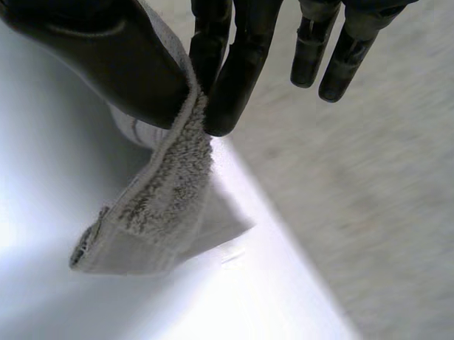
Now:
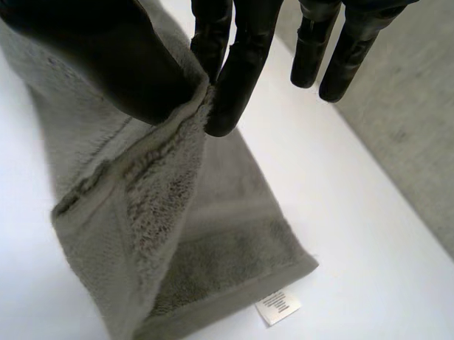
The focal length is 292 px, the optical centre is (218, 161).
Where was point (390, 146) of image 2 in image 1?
[262, 162]
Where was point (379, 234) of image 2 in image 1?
[251, 252]
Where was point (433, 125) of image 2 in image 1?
[298, 143]
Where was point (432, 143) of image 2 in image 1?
[297, 161]
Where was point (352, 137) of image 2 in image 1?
[228, 152]
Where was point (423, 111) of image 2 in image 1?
[290, 130]
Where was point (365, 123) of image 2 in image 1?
[240, 139]
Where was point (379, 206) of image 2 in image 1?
[251, 223]
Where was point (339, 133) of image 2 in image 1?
[215, 146]
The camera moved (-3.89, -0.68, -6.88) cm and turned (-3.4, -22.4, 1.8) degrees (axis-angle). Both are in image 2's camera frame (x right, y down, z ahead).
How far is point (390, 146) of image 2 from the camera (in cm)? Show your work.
In image 1: (262, 162)
Lens distortion: small
Corrected for the turn = (262, 162) rotated by (3.4, 22.4, -1.8) degrees = (393, 140)
Shift in y = 140 - 146 = -6 px, too small to triangulate
Estimated depth ≈ 61.5 cm
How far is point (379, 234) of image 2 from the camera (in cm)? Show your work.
In image 1: (251, 252)
Lens distortion: small
Corrected for the turn = (251, 252) rotated by (3.4, 22.4, -1.8) degrees = (380, 241)
Shift in y = 241 - 234 = 7 px, too small to triangulate
Estimated depth ≈ 48.2 cm
